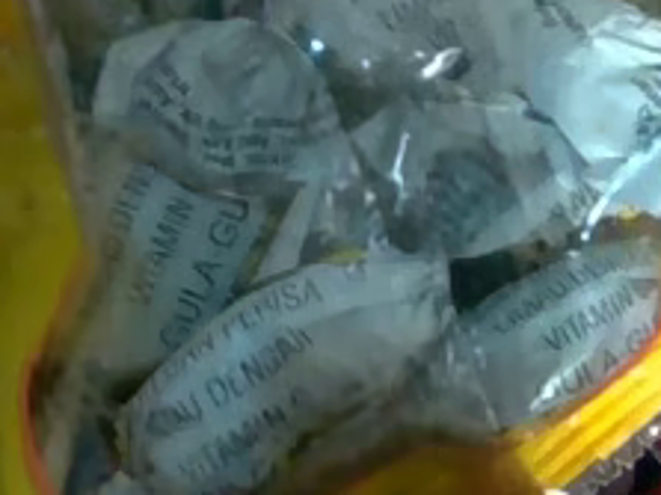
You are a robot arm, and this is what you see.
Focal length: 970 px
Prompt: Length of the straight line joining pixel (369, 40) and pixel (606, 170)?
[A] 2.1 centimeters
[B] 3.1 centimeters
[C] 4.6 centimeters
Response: A

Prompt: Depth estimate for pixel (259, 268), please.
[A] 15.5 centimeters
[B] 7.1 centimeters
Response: B

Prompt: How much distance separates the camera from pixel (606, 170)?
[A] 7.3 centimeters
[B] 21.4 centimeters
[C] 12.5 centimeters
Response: A

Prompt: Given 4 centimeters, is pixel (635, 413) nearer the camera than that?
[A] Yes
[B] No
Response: B

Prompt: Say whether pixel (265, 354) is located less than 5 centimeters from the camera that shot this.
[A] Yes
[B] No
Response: B

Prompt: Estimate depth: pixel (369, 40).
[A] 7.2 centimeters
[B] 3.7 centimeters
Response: A

